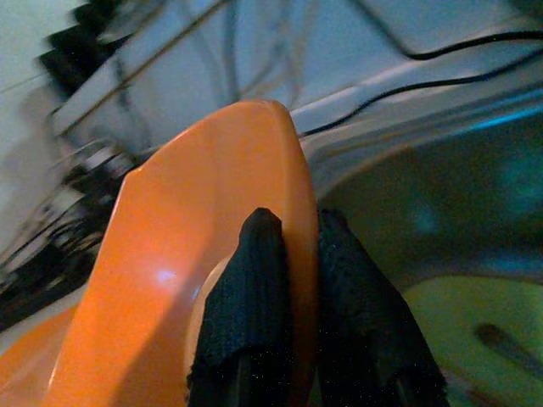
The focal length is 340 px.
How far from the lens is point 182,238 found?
215 millimetres

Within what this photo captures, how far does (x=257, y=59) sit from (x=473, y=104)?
24.7cm

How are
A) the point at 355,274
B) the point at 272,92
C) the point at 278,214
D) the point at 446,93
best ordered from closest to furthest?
the point at 355,274
the point at 278,214
the point at 446,93
the point at 272,92

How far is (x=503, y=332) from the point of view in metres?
0.301

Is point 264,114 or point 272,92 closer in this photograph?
point 264,114

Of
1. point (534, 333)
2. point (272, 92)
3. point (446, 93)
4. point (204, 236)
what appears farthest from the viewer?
point (272, 92)

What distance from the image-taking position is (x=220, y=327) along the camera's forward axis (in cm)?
6.2

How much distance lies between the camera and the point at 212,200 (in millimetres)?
195

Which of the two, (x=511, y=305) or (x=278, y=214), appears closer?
(x=278, y=214)

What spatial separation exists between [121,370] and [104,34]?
43.1 cm

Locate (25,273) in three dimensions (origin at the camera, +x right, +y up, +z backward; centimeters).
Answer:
(-37.6, -11.1, -51.5)

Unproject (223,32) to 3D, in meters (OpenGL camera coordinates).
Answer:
(-0.059, 0.206, -0.415)

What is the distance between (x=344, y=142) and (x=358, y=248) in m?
0.324

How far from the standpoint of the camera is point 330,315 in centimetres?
6.7

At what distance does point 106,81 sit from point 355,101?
16.42 inches

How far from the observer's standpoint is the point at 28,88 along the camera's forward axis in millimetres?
752

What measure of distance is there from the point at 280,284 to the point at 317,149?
35.2 centimetres

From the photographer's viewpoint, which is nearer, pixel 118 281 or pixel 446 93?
pixel 118 281

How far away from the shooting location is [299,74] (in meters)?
0.420

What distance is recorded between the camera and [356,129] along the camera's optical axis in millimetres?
394

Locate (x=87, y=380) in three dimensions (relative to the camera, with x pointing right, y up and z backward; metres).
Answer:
(-0.103, -0.101, -0.189)

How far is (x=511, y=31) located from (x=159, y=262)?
338 mm

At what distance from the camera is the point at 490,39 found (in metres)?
0.288
